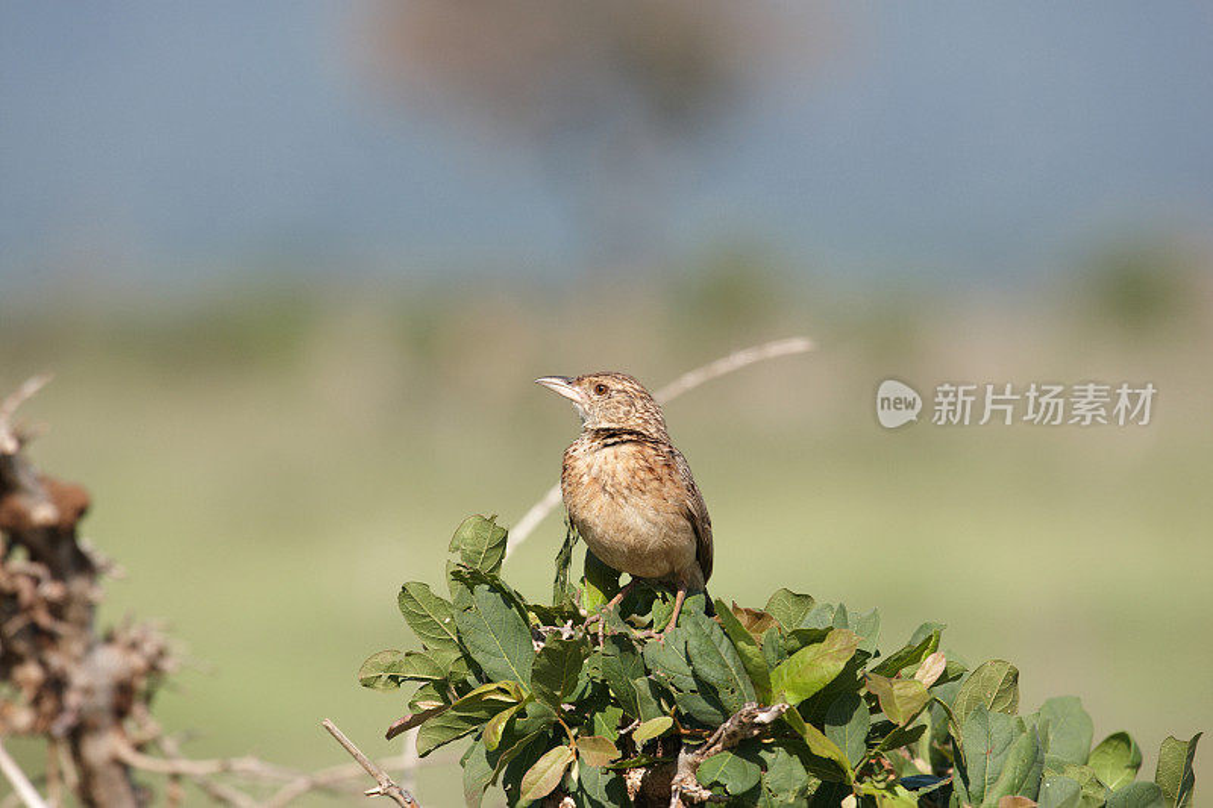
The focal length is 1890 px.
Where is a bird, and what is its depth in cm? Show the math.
Position in the image: (633, 487)
Edge pixels: (584, 375), (675, 623)
Size in pixels = sqrt((675 - 584)^2 + (623 - 375)^2) = 264 px
Physical size ≈ 13.9 cm
Distance = focal length * physical size / size in pixels = 1890 * 13.9 / 264 = 99.5 cm
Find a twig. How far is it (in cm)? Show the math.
Position in the image: (666, 397)
Edge pixels: (505, 546), (802, 337)
Size in pixels = sqrt((802 - 505)^2 + (546 - 337)^2) = 363 px
Physical size ≈ 18.1 cm
Distance = focal length * physical size / size in pixels = 1890 * 18.1 / 363 = 94.2 cm
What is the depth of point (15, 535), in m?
0.859
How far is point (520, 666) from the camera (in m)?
0.734
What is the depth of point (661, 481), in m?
0.999
